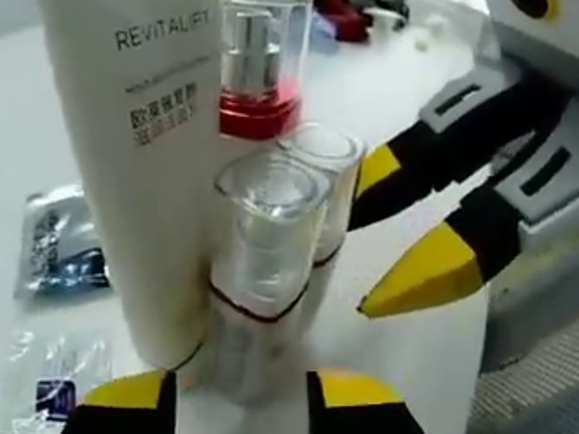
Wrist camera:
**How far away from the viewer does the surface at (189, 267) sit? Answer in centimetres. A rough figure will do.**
About 11 centimetres from the camera.

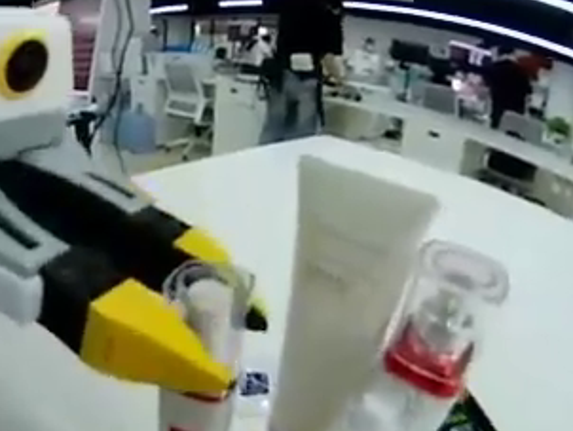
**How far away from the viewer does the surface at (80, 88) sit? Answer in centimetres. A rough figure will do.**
About 63 centimetres from the camera.

